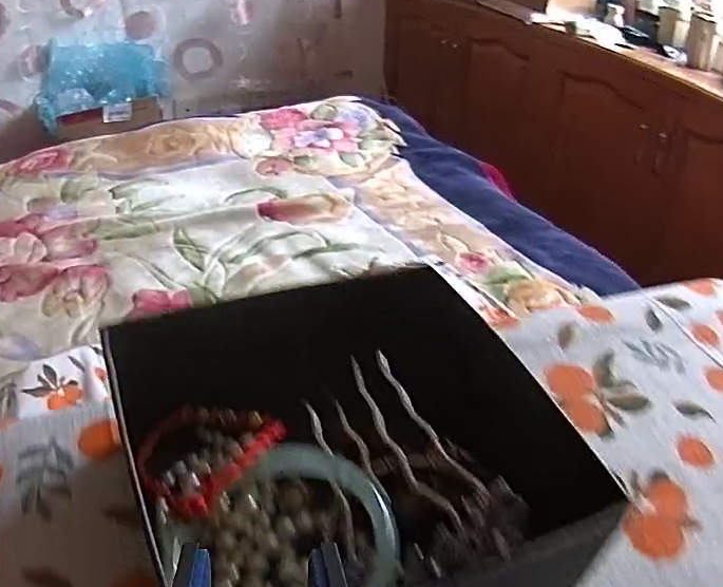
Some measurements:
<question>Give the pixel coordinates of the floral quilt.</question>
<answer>(x=51, y=244)</answer>
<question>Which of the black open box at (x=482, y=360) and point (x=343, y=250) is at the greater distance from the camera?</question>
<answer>Point (x=343, y=250).</answer>
